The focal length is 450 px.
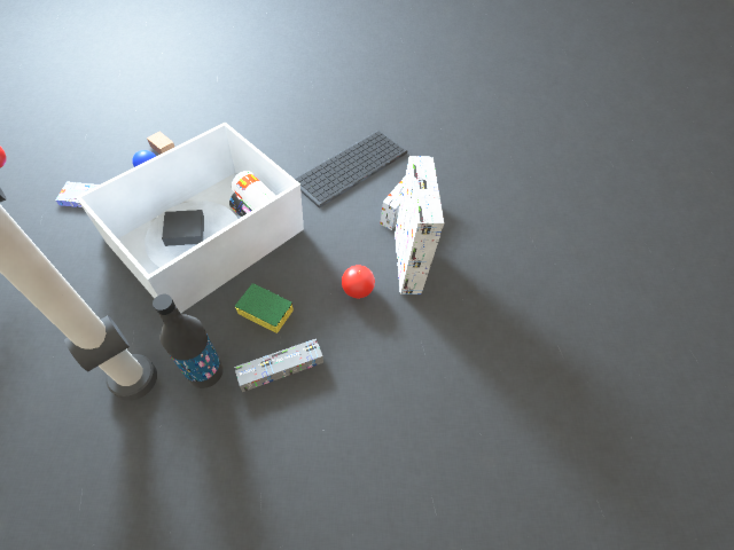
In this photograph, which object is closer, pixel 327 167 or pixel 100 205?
pixel 100 205

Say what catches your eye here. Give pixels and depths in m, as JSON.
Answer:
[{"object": "keyboard", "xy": [349, 167], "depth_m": 1.337}, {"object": "can", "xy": [251, 189], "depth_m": 1.101}, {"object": "box", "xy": [182, 227], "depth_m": 1.135}]

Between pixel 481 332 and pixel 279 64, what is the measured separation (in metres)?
1.213

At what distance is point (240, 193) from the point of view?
1115 mm

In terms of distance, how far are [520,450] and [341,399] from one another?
386mm

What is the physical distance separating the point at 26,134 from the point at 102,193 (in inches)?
21.95

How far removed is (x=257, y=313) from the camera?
102.5cm

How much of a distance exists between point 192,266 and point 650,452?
1.054m

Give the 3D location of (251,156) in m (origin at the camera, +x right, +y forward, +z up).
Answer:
(-0.299, 1.167, 0.308)

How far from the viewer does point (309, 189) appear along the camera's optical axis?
4.191 feet

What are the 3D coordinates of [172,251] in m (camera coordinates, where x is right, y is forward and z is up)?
(-0.493, 1.141, 0.060)

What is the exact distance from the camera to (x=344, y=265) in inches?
45.73

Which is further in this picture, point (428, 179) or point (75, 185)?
point (75, 185)

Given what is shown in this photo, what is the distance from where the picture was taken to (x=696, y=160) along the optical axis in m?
1.489

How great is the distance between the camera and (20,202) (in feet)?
3.953

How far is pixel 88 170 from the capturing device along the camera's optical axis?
1.285 m

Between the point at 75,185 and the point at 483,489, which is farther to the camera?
the point at 75,185

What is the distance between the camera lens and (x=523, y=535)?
2.776 feet
